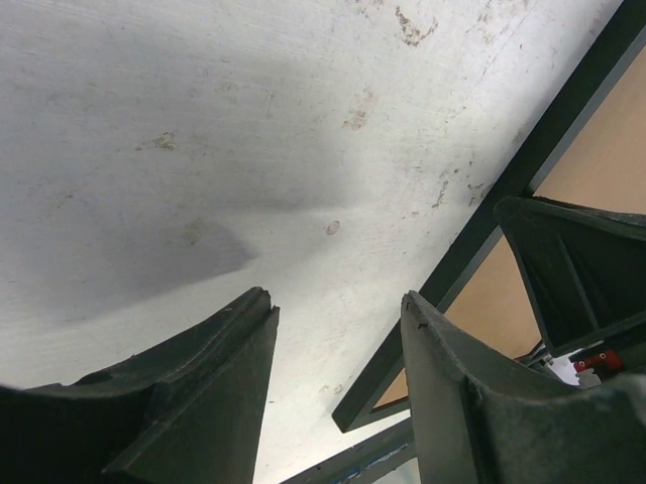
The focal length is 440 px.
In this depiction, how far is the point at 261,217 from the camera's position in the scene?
0.497 feet

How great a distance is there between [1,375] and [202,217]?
0.074m

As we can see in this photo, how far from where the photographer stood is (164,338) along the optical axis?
0.161 meters

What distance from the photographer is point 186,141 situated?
0.119 m

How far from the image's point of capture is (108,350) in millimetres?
150

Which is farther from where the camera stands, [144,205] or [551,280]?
[551,280]

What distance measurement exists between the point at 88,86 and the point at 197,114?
0.026m

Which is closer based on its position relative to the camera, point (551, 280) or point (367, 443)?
point (551, 280)

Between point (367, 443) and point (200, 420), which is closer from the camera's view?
point (200, 420)

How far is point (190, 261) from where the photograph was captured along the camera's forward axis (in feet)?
0.480

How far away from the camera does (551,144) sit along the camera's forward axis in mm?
211

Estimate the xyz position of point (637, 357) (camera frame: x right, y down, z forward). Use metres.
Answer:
(0.125, 0.046, 0.163)

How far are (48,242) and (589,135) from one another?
0.855 feet

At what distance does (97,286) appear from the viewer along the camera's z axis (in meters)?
0.132

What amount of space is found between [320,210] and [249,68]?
0.063m

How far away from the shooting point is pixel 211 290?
6.29 inches

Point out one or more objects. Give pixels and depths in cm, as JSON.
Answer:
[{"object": "frame rail", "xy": [541, 151], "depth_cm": 21.4}]

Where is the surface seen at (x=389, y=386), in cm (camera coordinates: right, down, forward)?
(4.5, 9.8, 29.2)
